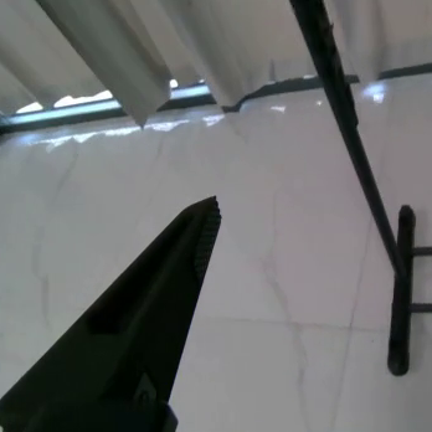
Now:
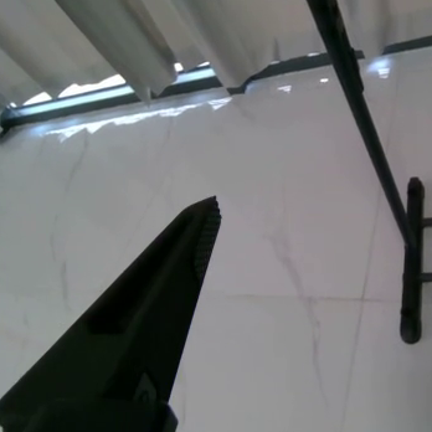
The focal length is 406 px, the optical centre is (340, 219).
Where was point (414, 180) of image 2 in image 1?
[405, 208]
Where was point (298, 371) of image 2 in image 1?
[282, 401]
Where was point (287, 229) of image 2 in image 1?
[276, 252]
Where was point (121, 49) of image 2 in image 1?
[115, 66]
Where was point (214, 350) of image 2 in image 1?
[196, 376]
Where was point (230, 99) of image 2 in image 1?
[223, 117]
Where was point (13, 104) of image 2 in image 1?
[2, 113]
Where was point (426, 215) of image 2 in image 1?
[416, 244]
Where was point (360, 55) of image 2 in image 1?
[355, 79]
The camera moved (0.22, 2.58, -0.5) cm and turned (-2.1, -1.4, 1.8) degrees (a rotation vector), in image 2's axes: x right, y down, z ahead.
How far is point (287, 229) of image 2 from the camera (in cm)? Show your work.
In image 1: (276, 252)
Lens distortion: small
Without the rotation = (276, 252) rotated by (2.1, 1.4, -1.8) degrees = (287, 239)
Shift in y = 239 - 229 = 10 px
Pixels from centre = 239 - 219 = 20 px
Depth = (focal length · move down - pixels from centre · move ahead) / shift = (406 · 2.58 - 20 · (-0.5)) / 10 = (1047.48 - (-10)) / 10 = 1057.48 / 10 = 105.7 cm
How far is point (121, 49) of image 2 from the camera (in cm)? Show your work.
In image 1: (115, 66)
Lens distortion: small
Without the rotation = (115, 66) rotated by (2.1, 1.4, -1.8) degrees = (120, 58)
Shift in y = 58 - 49 = 9 px, too small to triangulate
Depth by eye ≈ 145.8 cm
